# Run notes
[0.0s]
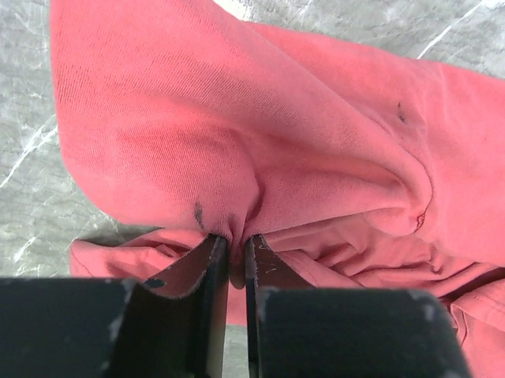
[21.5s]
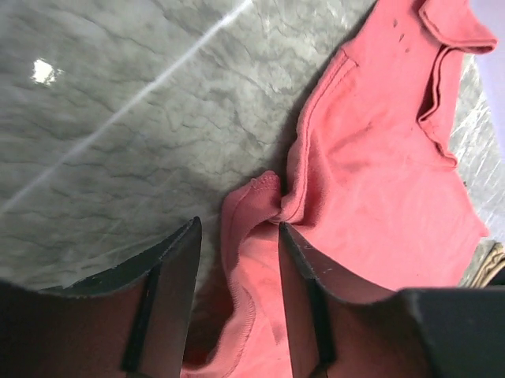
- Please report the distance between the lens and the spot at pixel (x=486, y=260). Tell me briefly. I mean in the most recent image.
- Estimated at 713 mm.
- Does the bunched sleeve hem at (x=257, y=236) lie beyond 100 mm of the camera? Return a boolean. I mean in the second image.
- True
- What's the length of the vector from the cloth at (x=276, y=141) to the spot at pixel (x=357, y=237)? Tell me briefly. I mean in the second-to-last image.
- Roughly 111 mm.
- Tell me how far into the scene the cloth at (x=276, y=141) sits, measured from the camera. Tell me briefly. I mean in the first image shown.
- Roughly 148 mm from the viewpoint.
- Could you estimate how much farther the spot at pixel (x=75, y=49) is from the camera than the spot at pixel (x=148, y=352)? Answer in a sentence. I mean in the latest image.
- Depth difference is 24 mm.
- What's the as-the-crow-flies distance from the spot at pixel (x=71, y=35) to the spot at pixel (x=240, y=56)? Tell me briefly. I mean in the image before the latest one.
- Best guess: 63 mm.
